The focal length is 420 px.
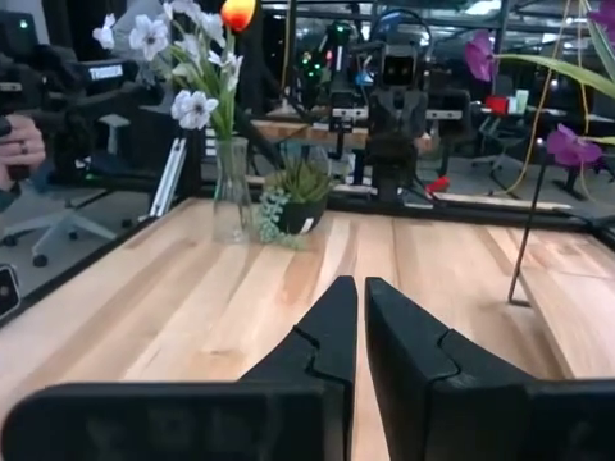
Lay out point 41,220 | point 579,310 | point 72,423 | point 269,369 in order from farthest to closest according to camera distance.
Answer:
1. point 41,220
2. point 579,310
3. point 269,369
4. point 72,423

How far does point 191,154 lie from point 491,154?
4383 millimetres

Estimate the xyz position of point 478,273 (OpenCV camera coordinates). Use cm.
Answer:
(22.9, 5.7, 54.3)

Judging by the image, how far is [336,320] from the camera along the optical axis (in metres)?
0.078

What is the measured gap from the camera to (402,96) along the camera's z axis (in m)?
0.528

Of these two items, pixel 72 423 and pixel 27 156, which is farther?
pixel 27 156

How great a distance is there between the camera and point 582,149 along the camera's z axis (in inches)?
11.84

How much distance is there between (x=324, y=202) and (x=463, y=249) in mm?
222

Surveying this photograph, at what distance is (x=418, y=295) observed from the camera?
1.589ft

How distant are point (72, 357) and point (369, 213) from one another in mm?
516

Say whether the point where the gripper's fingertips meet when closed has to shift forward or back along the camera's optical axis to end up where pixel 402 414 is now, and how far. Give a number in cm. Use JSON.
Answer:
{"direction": "back", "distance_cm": 3.9}

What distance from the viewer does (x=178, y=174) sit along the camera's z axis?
2.394 feet

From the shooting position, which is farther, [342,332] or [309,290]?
[309,290]

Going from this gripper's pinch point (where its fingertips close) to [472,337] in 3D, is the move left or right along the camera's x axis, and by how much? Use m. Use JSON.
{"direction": "right", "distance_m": 0.150}

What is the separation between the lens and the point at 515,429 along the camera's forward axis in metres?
0.035

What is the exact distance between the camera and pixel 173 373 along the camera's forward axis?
34.9 cm

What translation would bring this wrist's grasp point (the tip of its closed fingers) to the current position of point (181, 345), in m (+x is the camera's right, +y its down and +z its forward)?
(-0.130, 0.086, 0.274)

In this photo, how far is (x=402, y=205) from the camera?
73.7 centimetres

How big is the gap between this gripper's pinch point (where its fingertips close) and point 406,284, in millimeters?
415

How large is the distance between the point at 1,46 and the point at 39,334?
516 millimetres

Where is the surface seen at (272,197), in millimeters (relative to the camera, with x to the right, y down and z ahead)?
(-50, -48, 610)

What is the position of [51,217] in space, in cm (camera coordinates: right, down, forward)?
(-153.0, -8.1, 255.5)

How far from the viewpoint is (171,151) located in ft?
2.488

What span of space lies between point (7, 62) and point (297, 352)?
0.795m

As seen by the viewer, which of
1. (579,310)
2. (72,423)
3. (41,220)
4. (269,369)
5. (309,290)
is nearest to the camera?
(72,423)

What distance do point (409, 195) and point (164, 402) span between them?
2.478 feet
